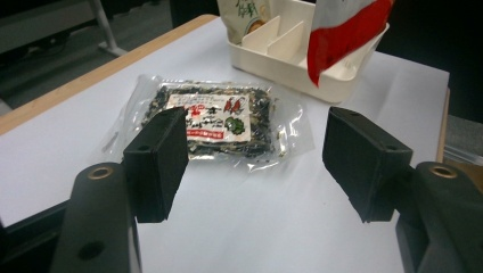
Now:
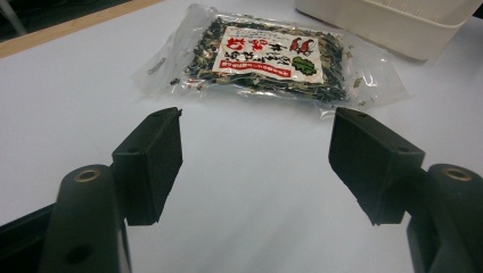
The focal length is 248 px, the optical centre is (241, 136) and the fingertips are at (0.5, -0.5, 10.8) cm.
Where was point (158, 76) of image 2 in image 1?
[111, 153]
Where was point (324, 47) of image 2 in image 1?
[253, 103]
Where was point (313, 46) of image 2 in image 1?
[244, 103]
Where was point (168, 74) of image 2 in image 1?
[119, 150]
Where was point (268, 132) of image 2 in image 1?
[205, 192]
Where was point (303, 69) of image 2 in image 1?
[234, 129]
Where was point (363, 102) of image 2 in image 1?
[283, 153]
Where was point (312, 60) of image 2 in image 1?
[242, 119]
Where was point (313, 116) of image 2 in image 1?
[243, 171]
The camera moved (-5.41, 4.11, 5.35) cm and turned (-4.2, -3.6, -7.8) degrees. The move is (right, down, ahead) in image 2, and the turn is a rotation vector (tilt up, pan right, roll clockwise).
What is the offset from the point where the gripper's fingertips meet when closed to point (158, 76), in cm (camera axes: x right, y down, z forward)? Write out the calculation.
Match in image 1: (111, 153)
Lens distortion: small
Without the rotation = (111, 153) rotated by (4.2, 3.6, 7.8) degrees = (130, 118)
Parallax in y = 118 - 76 = 42 px
Pixels from centre = 118 - 136 = -18 px
Depth = (focal length * move down - pixels from centre * move ahead) / parallax = (248 * 4.11 - (-18) * 5.35) / 42 = (1019.28 - (-96.3)) / 42 = 1115.58 / 42 = 26.6 cm
Right of the camera = (x - centre x) * depth / focal length = (158 - 241) * 26.6 / 248 = -8.9 cm
Down from the camera = (y - centre y) * depth / focal length = (76 - 136) * 26.6 / 248 = -6.4 cm
Offset = (right, down, depth) - fingertips = (-8.9, -6.4, 26.6) - (0.5, -0.5, 10.8) = (-9.4, -5.9, 15.8) cm
Would closing now pinch that exact spot? no
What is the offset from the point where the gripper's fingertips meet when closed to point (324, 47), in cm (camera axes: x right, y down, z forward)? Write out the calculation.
Match in image 1: (253, 103)
Lens distortion: small
Without the rotation = (253, 103) rotated by (4.2, 3.6, 7.8) degrees = (275, 87)
Parallax in x = 275 - 324 = -49 px
Pixels from centre = 275 - 241 = 34 px
Depth = (focal length * move right - pixels from centre * move ahead) / parallax = (248 * (-5.41) - 34 * 5.35) / (-49) = (-1341.68 - 181.9) / (-49) = -1523.58 / (-49) = 31.1 cm
Right of the camera ≈ 10.4 cm
Down from the camera ≈ -11.3 cm
Offset = (right, down, depth) - fingertips = (10.4, -11.3, 31.1) - (0.5, -0.5, 10.8) = (9.9, -10.8, 20.3) cm
Would closing now pinch that exact spot? no
